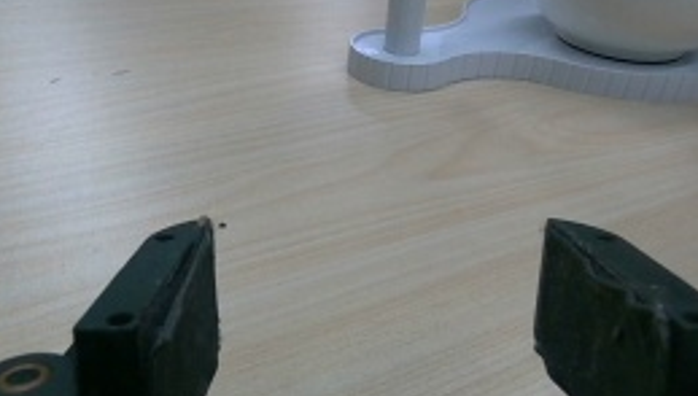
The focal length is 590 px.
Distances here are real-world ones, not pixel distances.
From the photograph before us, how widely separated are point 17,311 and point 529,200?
0.607ft

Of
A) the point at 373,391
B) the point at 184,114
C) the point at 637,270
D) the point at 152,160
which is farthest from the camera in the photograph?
the point at 184,114

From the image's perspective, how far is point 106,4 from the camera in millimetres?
407

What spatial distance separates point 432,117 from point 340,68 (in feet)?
0.24

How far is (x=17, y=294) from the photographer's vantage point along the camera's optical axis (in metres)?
0.17

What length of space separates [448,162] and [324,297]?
10.2 centimetres

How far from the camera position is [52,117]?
0.866 feet

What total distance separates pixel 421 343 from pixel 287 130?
133mm

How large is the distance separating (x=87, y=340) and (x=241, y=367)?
95mm

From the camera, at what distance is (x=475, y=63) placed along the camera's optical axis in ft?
1.09

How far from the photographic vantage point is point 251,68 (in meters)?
0.33

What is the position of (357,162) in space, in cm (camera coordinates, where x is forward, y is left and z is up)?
(25.1, -0.3, 1.5)

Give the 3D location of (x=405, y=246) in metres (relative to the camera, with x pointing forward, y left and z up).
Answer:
(0.205, -0.020, -0.017)

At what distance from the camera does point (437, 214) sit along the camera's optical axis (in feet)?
0.73

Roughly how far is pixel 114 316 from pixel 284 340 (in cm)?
10.1

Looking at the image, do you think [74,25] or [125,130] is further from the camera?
[74,25]

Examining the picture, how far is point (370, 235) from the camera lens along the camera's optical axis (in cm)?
20.9

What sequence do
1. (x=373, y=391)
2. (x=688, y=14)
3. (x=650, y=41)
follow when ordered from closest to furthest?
(x=373, y=391), (x=688, y=14), (x=650, y=41)

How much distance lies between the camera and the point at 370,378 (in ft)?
0.51

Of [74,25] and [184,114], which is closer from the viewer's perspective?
[184,114]

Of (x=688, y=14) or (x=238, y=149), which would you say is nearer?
(x=238, y=149)

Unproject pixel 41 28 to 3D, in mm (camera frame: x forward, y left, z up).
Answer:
(358, 190, 105)

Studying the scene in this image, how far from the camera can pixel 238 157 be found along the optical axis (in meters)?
0.25
